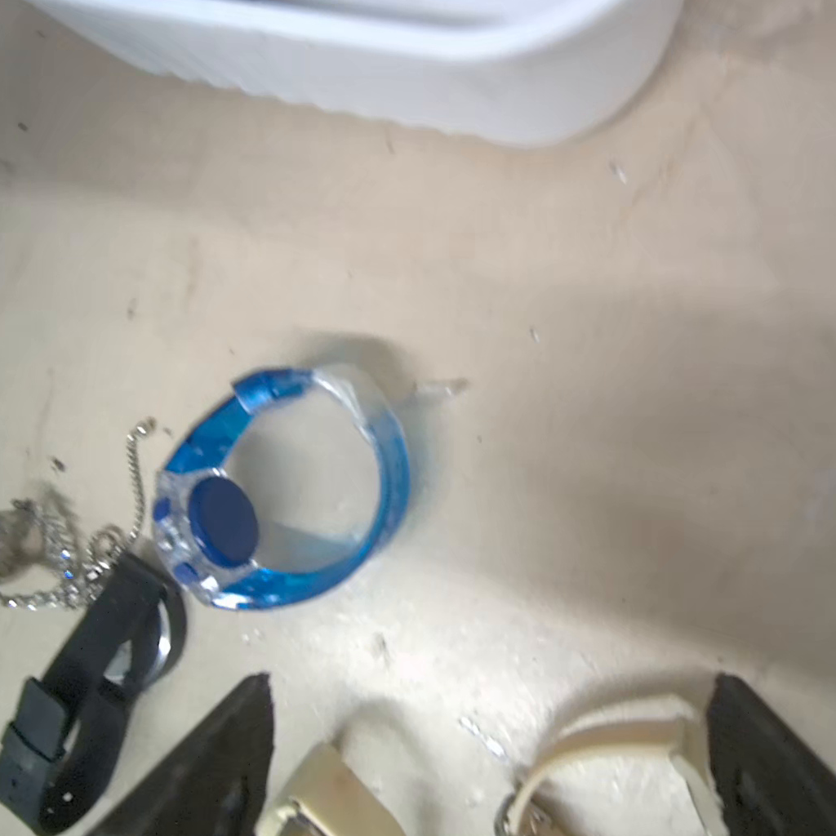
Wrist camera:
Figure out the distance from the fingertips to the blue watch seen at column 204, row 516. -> The gap is 11.8 centimeters.
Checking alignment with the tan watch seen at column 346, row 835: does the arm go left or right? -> The answer is left.
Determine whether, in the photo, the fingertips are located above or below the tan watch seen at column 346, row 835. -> The fingertips appear above the tan watch seen at column 346, row 835 in the photo.
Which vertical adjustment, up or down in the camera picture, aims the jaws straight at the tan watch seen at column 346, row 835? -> Down in the wrist-cam view.
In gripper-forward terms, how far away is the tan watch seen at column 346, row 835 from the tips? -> Still 2.4 centimeters.
